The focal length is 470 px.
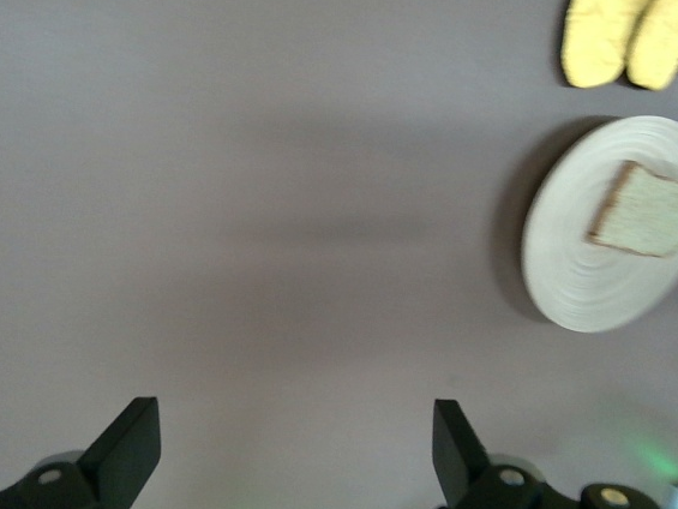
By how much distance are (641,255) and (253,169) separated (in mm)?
557

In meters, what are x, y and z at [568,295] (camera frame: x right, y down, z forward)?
(0.322, 0.058, 0.661)

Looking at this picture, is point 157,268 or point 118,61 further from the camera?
point 157,268

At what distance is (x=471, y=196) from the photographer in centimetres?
59.0

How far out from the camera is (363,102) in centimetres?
50.8

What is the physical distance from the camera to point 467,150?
1.860 feet

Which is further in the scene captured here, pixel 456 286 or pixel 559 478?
pixel 559 478

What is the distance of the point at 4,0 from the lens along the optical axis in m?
0.38

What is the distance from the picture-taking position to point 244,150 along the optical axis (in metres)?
0.48

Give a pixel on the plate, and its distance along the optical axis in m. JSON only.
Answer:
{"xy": [574, 275], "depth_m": 0.659}

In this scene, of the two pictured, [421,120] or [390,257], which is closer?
[421,120]

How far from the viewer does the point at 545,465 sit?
810 millimetres

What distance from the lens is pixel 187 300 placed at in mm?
518

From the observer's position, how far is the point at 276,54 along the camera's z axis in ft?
1.52

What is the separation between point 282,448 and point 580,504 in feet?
1.90

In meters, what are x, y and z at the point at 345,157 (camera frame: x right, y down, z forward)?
(0.006, -0.108, 0.522)

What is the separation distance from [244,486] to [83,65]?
0.54 metres

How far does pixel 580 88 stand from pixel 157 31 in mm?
500
